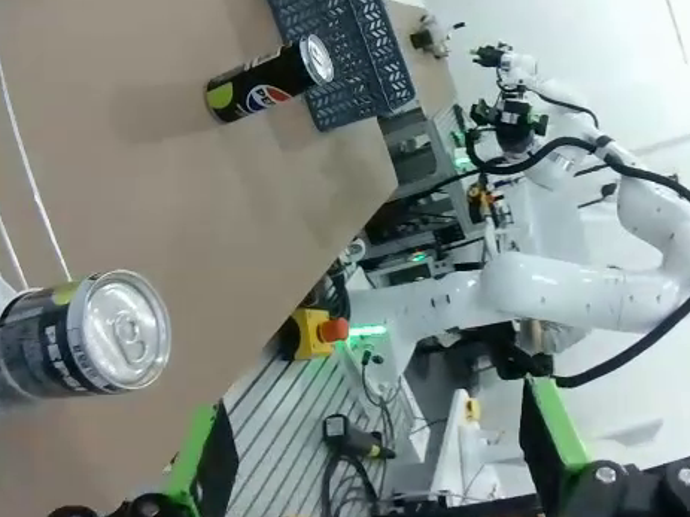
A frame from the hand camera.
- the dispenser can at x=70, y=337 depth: 20.9 cm
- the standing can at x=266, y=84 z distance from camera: 56.2 cm
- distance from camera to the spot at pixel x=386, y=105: 78.7 cm
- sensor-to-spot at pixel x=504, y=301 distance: 90.3 cm
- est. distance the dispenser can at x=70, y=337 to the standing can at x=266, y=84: 41.9 cm
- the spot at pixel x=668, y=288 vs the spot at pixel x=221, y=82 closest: The spot at pixel x=221, y=82
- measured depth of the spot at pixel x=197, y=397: 46.3 cm
